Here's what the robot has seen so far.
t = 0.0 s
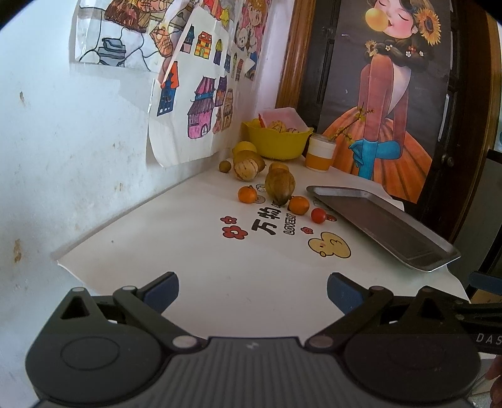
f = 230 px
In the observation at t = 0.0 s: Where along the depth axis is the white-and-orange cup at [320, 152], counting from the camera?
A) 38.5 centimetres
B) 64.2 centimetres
B) 64.2 centimetres
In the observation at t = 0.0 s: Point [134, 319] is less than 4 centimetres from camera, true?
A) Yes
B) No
B) No
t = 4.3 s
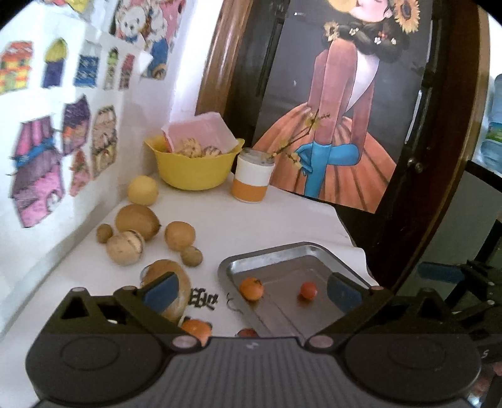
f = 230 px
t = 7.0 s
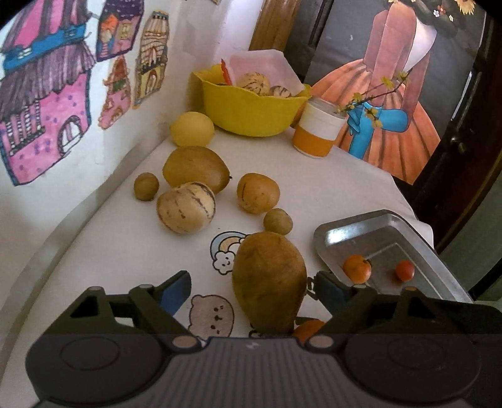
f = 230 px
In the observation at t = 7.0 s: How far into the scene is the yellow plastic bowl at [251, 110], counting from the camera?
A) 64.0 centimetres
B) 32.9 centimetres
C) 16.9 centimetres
B) 32.9 centimetres
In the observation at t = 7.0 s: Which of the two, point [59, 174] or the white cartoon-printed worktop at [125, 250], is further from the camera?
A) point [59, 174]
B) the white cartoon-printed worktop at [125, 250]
B) the white cartoon-printed worktop at [125, 250]
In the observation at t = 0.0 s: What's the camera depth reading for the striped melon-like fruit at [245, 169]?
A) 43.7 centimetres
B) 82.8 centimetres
A) 43.7 centimetres
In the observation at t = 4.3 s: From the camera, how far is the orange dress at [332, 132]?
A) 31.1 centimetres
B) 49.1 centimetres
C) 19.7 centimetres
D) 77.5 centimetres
D) 77.5 centimetres
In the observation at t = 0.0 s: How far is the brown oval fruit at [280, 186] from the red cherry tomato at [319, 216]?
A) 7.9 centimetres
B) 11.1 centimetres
A) 7.9 centimetres
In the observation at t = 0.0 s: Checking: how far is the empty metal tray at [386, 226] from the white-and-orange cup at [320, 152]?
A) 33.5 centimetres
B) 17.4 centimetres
A) 33.5 centimetres
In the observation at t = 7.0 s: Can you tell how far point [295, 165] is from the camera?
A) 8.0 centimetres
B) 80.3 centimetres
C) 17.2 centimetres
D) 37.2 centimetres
D) 37.2 centimetres
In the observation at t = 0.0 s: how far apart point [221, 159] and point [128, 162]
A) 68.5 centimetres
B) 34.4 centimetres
B) 34.4 centimetres
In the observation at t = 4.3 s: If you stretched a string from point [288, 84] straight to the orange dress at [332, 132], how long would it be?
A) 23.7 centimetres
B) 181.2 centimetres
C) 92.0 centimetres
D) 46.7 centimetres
A) 23.7 centimetres
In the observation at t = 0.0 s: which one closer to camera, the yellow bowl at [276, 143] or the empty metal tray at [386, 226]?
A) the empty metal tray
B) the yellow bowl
A) the empty metal tray
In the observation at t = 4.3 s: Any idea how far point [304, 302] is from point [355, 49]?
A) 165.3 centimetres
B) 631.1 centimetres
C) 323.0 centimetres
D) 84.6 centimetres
D) 84.6 centimetres
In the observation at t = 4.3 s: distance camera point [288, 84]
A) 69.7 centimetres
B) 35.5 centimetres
A) 69.7 centimetres
